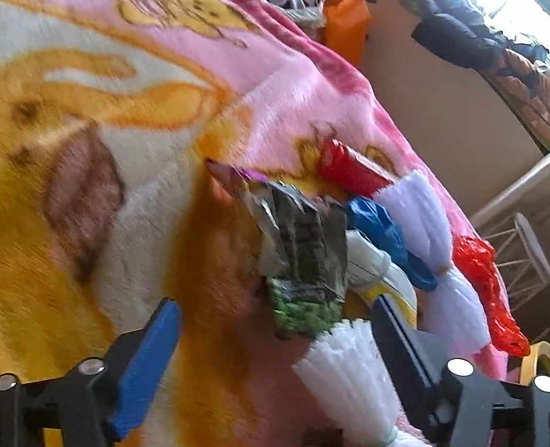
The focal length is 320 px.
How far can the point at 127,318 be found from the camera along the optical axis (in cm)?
12.2

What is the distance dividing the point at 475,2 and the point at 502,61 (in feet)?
1.522

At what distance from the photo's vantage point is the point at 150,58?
233 mm

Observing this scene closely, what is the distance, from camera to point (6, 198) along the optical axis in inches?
4.31

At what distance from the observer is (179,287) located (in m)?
0.140

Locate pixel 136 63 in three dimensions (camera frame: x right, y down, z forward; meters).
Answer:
(-0.112, -0.130, 0.221)

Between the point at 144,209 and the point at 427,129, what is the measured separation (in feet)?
5.094

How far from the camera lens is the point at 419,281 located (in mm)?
212

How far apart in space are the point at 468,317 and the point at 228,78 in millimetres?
281

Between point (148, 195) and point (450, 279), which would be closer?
point (148, 195)

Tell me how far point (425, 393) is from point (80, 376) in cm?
8.9

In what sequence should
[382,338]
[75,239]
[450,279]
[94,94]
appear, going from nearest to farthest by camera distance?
[382,338] < [75,239] < [94,94] < [450,279]

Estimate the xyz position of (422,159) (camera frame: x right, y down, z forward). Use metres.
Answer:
(0.732, -0.321, 1.469)

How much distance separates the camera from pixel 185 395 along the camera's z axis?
11.5 cm

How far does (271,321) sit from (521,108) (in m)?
1.504

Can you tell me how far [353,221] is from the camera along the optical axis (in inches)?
7.95

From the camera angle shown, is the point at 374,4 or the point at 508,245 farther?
the point at 374,4

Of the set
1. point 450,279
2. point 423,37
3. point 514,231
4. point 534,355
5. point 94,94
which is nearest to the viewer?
point 94,94

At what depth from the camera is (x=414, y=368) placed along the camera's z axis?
0.076 metres

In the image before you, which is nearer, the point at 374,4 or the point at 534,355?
the point at 534,355

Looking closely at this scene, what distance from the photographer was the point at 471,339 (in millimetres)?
194

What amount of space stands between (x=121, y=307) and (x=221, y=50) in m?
0.284

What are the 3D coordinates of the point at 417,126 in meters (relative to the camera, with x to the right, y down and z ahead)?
(0.698, -0.474, 1.424)
